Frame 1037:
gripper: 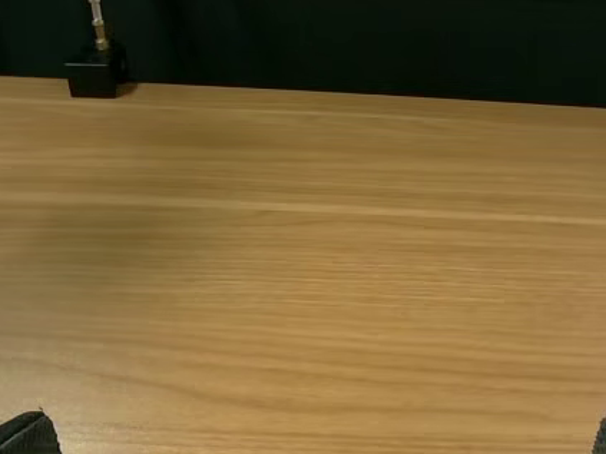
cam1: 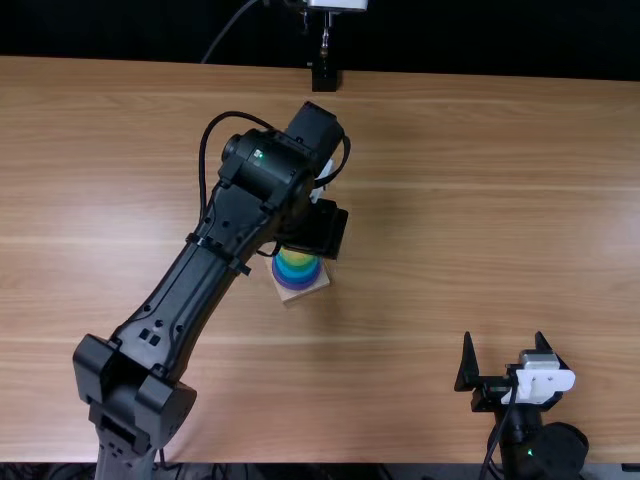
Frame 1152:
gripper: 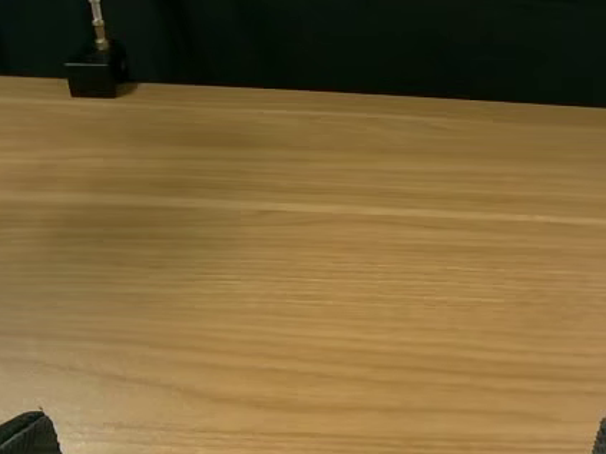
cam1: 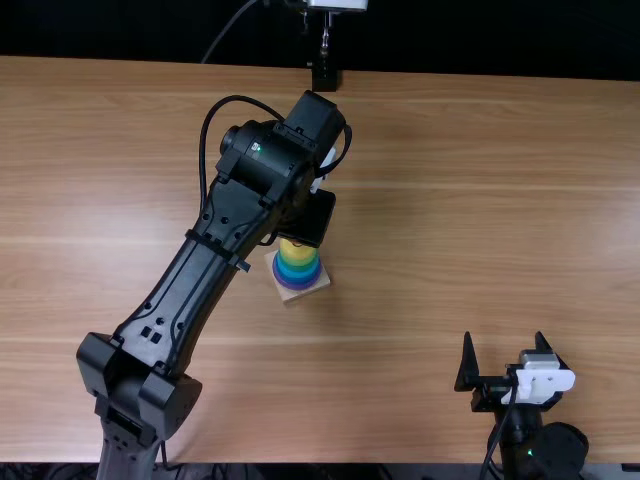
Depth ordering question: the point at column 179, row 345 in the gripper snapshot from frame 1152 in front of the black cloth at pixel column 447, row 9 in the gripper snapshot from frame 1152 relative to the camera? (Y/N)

Y.

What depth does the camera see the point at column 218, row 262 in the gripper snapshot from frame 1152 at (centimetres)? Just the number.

36.2

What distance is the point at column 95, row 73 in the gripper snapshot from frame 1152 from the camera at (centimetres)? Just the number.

56.4

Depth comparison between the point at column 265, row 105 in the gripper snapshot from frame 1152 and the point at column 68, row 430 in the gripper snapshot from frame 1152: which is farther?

point at column 265, row 105 in the gripper snapshot from frame 1152

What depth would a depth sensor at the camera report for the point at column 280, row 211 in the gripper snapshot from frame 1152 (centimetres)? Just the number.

41.5

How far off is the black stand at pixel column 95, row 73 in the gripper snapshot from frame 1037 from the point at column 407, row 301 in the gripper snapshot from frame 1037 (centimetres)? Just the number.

40.5

